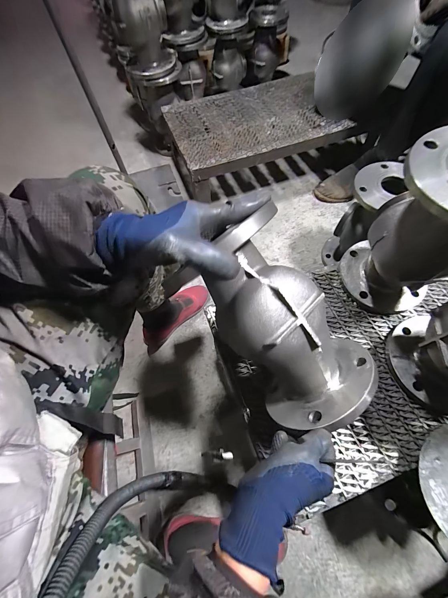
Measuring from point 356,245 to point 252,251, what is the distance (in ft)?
1.196

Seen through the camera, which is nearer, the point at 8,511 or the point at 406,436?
the point at 8,511

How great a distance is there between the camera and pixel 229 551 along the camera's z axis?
0.703ft

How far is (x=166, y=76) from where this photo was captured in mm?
813

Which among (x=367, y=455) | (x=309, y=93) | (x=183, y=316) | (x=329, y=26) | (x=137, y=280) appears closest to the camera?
(x=137, y=280)

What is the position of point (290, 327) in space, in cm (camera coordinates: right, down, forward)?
(7.6, 3.2, 28.4)

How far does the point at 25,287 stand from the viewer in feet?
0.882

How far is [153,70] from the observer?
0.801 meters

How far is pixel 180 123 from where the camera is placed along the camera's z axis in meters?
0.840

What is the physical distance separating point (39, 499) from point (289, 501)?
8.38 inches

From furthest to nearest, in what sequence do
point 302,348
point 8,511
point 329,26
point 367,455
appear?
point 329,26 > point 367,455 > point 302,348 > point 8,511

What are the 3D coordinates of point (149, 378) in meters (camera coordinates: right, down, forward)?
(-0.203, 0.215, 0.681)

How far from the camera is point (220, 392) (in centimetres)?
65.2

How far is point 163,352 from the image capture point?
0.708 meters

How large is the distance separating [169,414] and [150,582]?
38.0cm

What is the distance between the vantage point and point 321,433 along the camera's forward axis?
30.4cm

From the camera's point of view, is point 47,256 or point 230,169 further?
point 230,169

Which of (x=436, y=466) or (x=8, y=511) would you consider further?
(x=436, y=466)

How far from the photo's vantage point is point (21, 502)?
0.179m

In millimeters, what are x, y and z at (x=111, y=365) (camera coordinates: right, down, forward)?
(-173, 103, 386)

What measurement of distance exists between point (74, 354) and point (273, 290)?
26.9 cm

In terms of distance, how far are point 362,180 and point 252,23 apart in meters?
0.859

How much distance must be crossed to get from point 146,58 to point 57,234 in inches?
37.19
